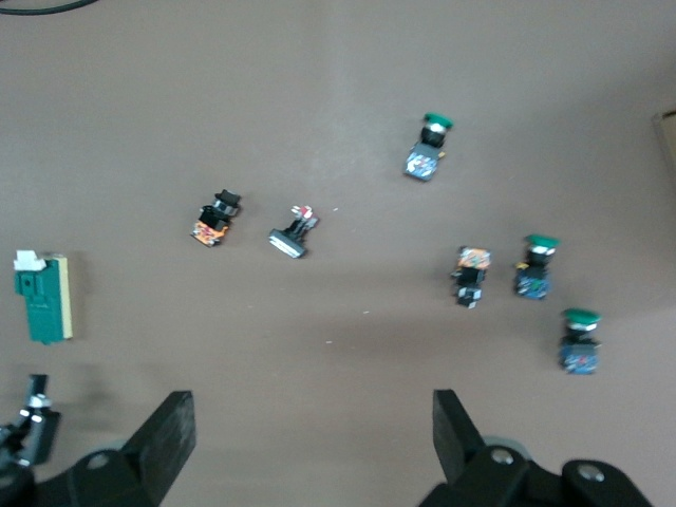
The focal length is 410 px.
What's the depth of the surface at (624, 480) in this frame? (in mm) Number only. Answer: 95
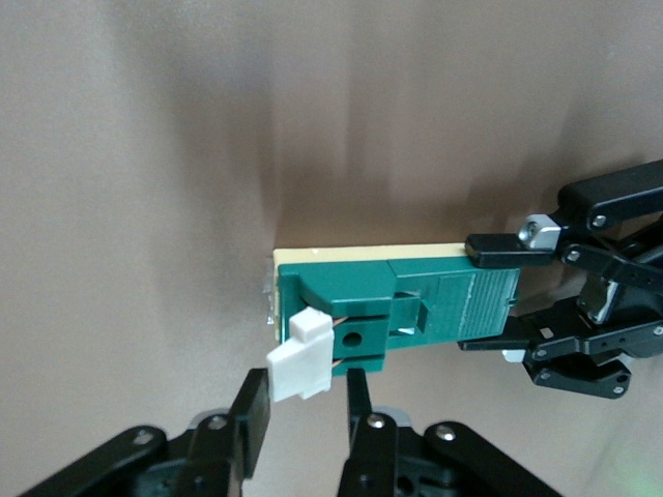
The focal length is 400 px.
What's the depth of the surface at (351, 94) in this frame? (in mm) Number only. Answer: 170
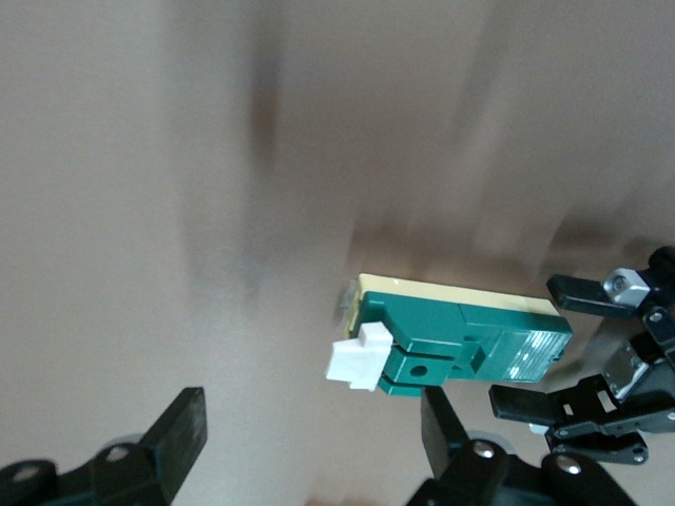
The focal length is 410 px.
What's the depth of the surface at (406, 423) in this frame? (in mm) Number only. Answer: 302
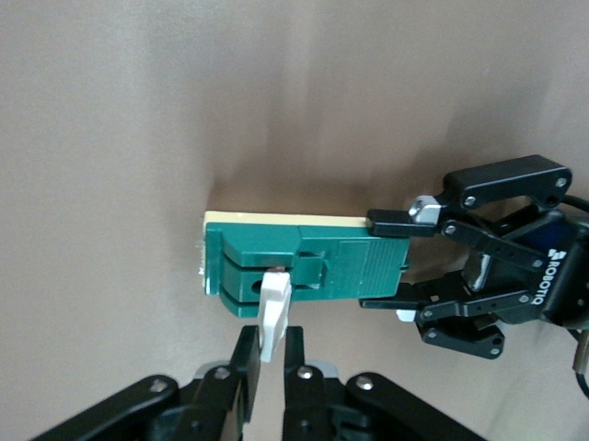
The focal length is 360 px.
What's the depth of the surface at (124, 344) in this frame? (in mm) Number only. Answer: 242
